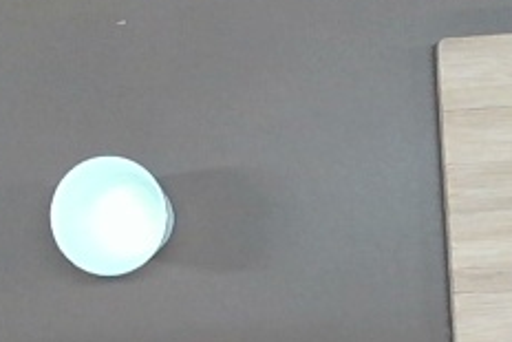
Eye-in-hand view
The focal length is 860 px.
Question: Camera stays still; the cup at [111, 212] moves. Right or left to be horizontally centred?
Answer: Right.

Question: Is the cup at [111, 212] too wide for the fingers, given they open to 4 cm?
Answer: Yes.

